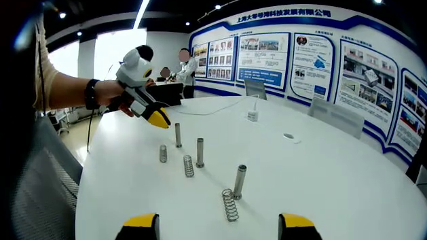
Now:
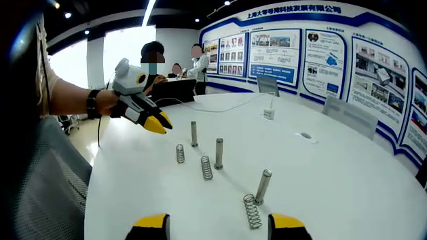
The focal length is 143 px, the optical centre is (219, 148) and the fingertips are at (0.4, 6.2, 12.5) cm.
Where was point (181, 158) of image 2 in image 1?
[164, 158]
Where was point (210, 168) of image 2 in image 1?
[192, 166]
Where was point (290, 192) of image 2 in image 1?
[269, 188]
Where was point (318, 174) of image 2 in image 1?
[299, 171]
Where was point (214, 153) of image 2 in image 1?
[196, 153]
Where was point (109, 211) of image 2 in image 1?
[99, 209]
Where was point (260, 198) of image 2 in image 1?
[238, 193]
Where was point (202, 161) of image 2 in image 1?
[185, 160]
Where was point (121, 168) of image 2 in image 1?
[109, 167]
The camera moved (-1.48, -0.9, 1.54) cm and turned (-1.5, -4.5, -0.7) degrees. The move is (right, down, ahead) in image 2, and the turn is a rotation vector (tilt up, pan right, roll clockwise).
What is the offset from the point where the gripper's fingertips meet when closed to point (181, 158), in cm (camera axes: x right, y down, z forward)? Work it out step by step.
Match in image 1: (164, 158)
Lens distortion: small
Corrected for the turn = (164, 158) rotated by (1.5, 4.5, 0.7) degrees = (177, 153)
Shift in y = 153 - 158 = -5 px, too small to triangulate
Estimated depth ~ 27.7 cm
Right of the camera = (x - centre x) * depth / focal length = (181 - 219) * 27.7 / 143 = -7.4 cm
Down from the camera = (y - centre y) * depth / focal length = (158 - 148) * 27.7 / 143 = 1.9 cm
Offset = (right, down, depth) - fingertips = (-7.4, 1.9, 27.7) - (0.4, 6.2, 12.5) = (-7.8, -4.3, 15.2) cm
Between the fingers? no
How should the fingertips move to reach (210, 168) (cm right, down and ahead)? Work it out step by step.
Match in image 1: (192, 166)
Lens distortion: small
Corrected for the turn = (192, 166) rotated by (1.5, 4.5, 0.7) degrees = (203, 162)
Shift in x = 203 - 210 = -7 px, too small to triangulate
Estimated depth ~ 24.9 cm
Right of the camera = (x - centre x) * depth / focal length = (210 - 219) * 24.9 / 143 = -1.6 cm
Down from the camera = (y - centre y) * depth / focal length = (168 - 148) * 24.9 / 143 = 3.5 cm
Offset = (right, down, depth) - fingertips = (-1.6, 3.5, 24.9) - (0.4, 6.2, 12.5) = (-2.0, -2.7, 12.4) cm
Between the fingers? no
